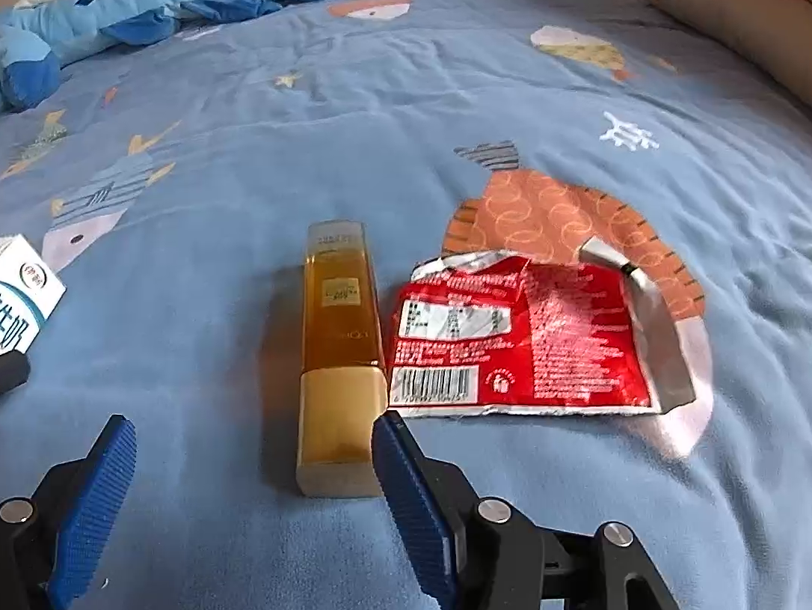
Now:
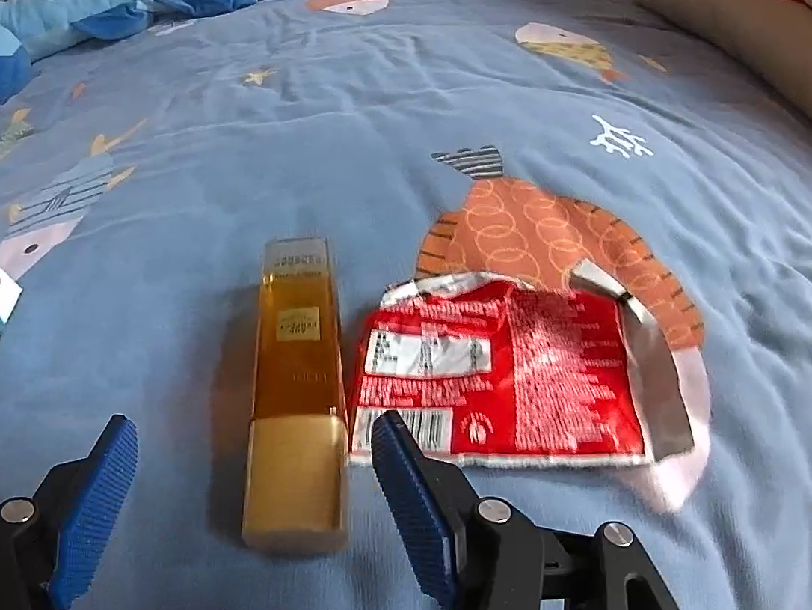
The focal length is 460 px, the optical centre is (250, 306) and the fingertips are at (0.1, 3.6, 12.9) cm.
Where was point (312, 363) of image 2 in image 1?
[354, 325]
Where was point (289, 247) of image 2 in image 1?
[329, 228]
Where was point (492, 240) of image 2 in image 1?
[510, 224]
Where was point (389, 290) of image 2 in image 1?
[419, 266]
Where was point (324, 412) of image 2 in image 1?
[368, 364]
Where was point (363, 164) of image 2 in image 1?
[390, 159]
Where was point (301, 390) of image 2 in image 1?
[346, 347]
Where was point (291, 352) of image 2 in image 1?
[336, 316]
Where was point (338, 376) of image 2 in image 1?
[377, 337]
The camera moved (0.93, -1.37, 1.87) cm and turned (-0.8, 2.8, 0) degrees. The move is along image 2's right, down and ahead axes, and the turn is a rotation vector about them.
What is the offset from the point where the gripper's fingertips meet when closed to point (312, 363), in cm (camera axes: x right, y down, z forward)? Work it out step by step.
In image 1: (354, 325)
Lens distortion: small
With the camera's turn undone = (354, 325) rotated by (0.8, -2.8, 0) degrees = (331, 318)
Parallax in y = 318 - 363 = -45 px
Pixels from centre = 318 - 306 = 12 px
Depth = (focal length * move down - pixels from centre * move ahead) / parallax = (460 * (-1.37) - 12 * 1.87) / (-45) = (-630.2 - 22.44) / (-45) = -652.64 / (-45) = 14.5 cm
Right of the camera = (x - centre x) * depth / focal length = (312 - 250) * 14.5 / 460 = 2.0 cm
Down from the camera = (y - centre y) * depth / focal length = (363 - 306) * 14.5 / 460 = 1.8 cm
Offset = (right, down, depth) - fingertips = (2.0, 1.8, 14.5) - (0.1, 3.6, 12.9) = (1.9, -1.8, 1.6) cm
Would the fingertips close on that exact spot? no
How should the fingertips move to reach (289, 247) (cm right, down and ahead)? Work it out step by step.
In image 1: (329, 228)
Lens distortion: small
With the camera's turn undone = (329, 228) rotated by (0.8, -2.8, 0) degrees = (306, 222)
Parallax in y = 222 - 247 = -25 px
Pixels from centre = 222 - 306 = -84 px
Depth = (focal length * move down - pixels from centre * move ahead) / parallax = (460 * (-1.37) - (-84) * 1.87) / (-25) = (-630.2 - (-157.08)) / (-25) = -473.12 / (-25) = 18.9 cm
Right of the camera = (x - centre x) * depth / focal length = (289 - 250) * 18.9 / 460 = 1.6 cm
Down from the camera = (y - centre y) * depth / focal length = (247 - 306) * 18.9 / 460 = -2.4 cm
Offset = (right, down, depth) - fingertips = (1.6, -2.4, 18.9) - (0.1, 3.6, 12.9) = (1.5, -6.0, 6.0) cm
Would the fingertips close on that exact spot? no
